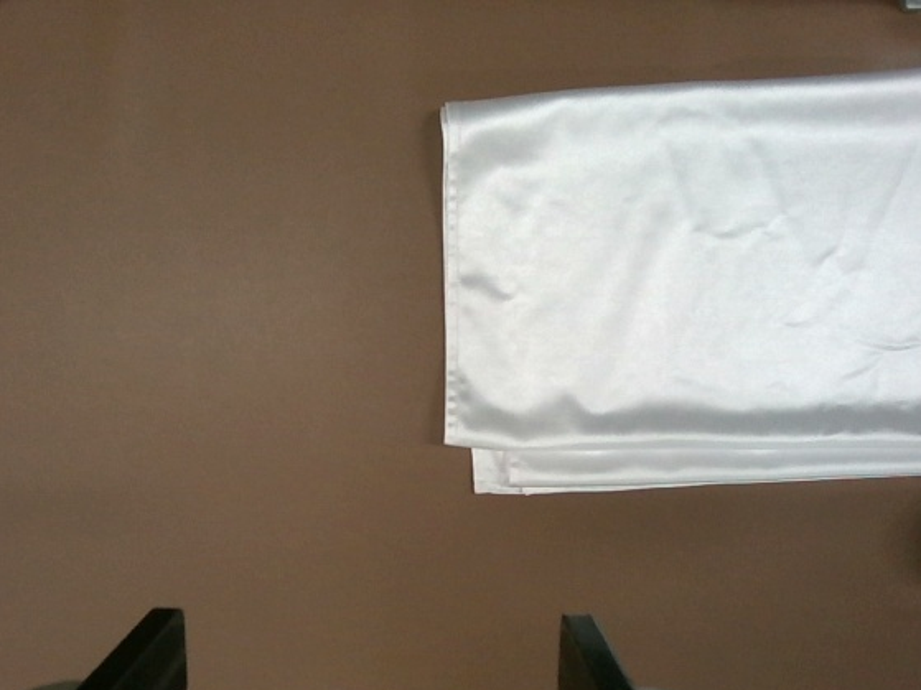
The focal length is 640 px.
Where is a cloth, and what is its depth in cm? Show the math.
Pixel: (692, 267)
Edge pixels: (681, 84), (701, 483)
Size in the image = √((701 − 681)² + (483 − 84)²) = 400 px
Physical size ≈ 35.6 cm
Depth = focal length × physical size / size in the image = 640 × 35.6 / 400 = 57.0 cm
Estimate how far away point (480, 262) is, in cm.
58.3
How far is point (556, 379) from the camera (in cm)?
58.5
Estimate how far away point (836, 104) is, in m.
0.556
